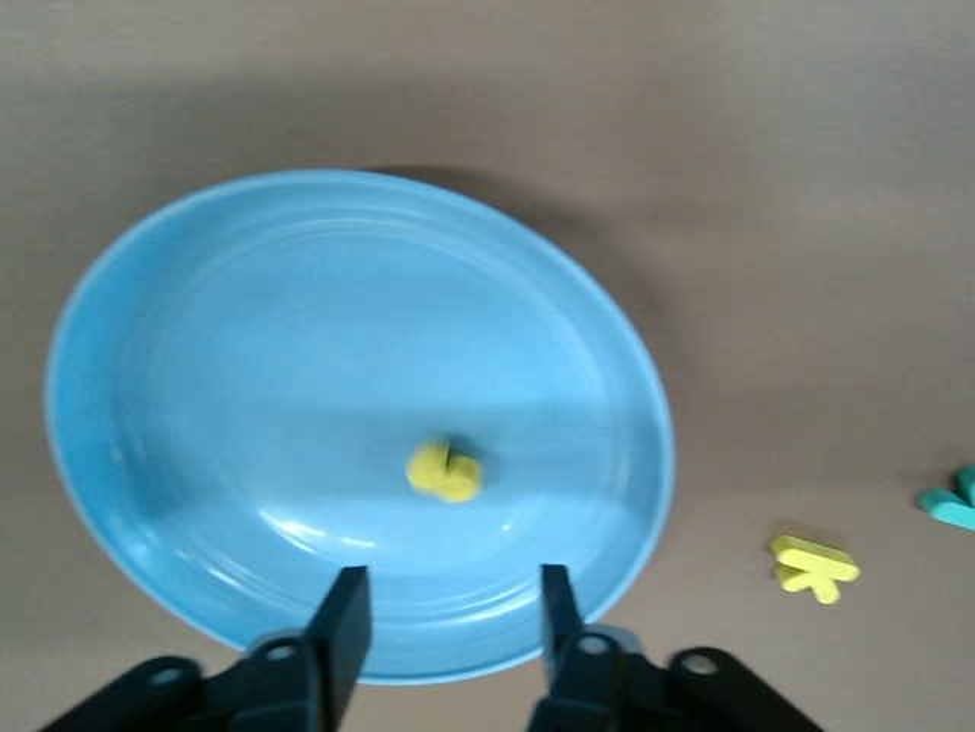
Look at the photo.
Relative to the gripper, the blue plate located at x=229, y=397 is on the left.
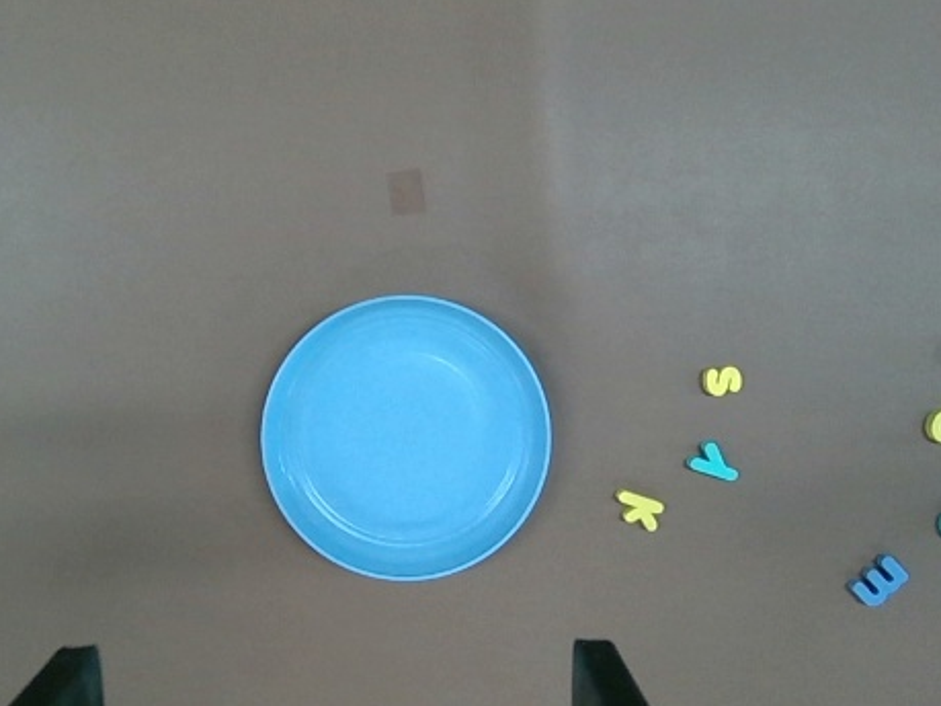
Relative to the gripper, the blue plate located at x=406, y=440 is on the right.
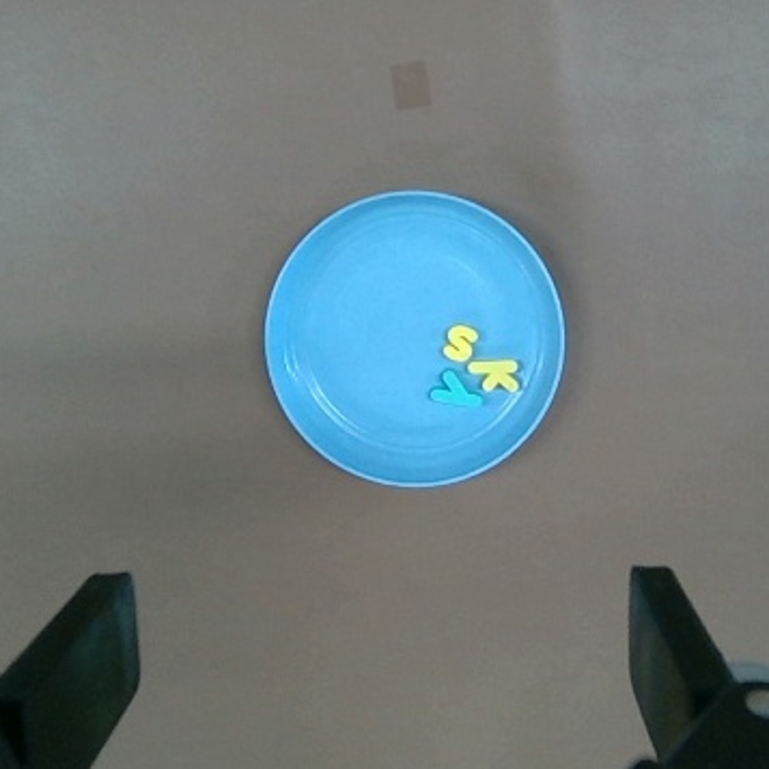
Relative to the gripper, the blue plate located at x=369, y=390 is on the left.
